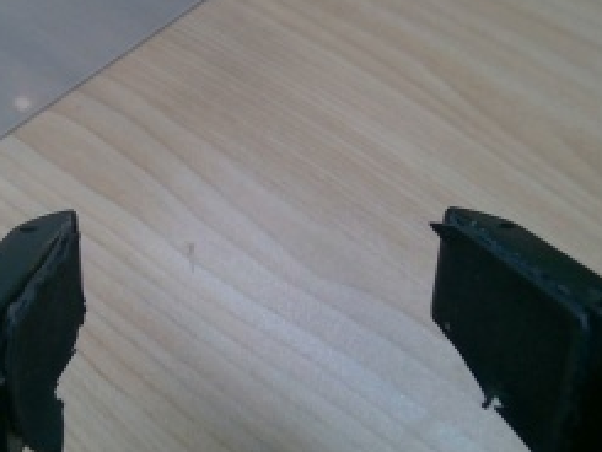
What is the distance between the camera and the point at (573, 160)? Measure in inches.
8.7

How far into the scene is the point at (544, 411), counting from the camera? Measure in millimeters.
76

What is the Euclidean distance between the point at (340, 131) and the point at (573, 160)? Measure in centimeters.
8.9

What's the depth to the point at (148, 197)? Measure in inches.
7.1

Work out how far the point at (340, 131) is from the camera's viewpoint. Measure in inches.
8.3

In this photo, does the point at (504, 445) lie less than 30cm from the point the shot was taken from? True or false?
true

